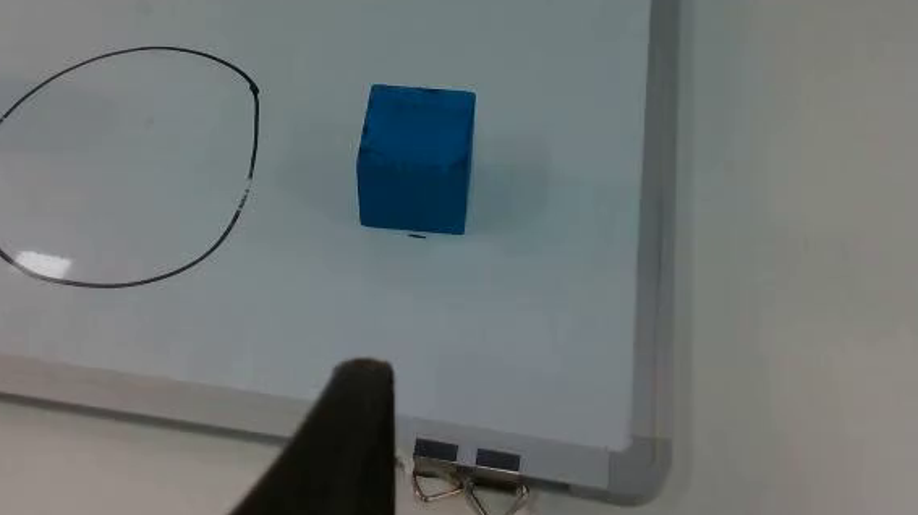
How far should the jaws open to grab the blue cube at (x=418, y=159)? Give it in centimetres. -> 4.9 cm.
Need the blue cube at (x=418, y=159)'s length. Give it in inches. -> 2.7 in.
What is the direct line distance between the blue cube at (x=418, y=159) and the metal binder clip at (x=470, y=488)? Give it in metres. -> 0.138 m.
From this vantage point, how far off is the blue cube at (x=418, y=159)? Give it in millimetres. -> 431 mm.
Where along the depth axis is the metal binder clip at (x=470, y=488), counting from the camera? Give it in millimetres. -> 389 mm.
